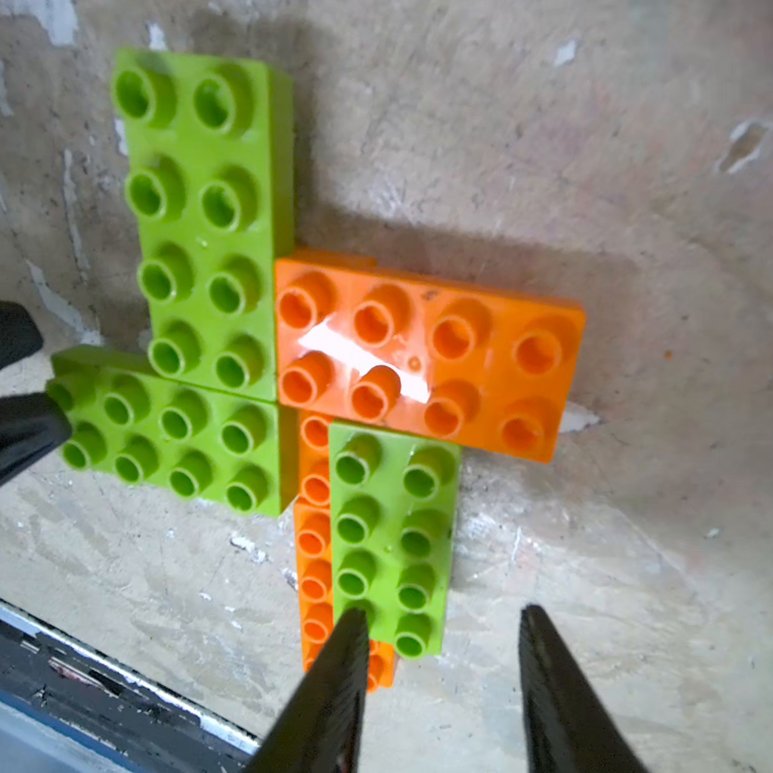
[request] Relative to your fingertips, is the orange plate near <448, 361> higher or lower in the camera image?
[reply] The orange plate near <448, 361> is higher in the camera image.
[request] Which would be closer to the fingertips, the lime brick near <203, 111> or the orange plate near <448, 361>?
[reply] Of the lime brick near <203, 111> and the orange plate near <448, 361>, the one with less distance to the fingertips is the orange plate.
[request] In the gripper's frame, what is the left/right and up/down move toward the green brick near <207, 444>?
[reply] The end effector points straight at the green brick near <207, 444> after shifting 59 mm left and 26 mm up.
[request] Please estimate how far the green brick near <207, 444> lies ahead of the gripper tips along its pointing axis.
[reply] The fingertips would draw level with the green brick near <207, 444> after a forward move of 29 mm.
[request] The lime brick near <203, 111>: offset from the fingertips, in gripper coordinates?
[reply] In the end effector's own frame, reaching the lime brick near <203, 111> takes a move of 45 mm left, 94 mm up and 31 mm forward.
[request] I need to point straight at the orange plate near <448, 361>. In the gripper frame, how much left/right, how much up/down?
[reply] The sideways and vertical offset from the gripper's axis to the orange plate near <448, 361> is 1 mm right and 53 mm up.
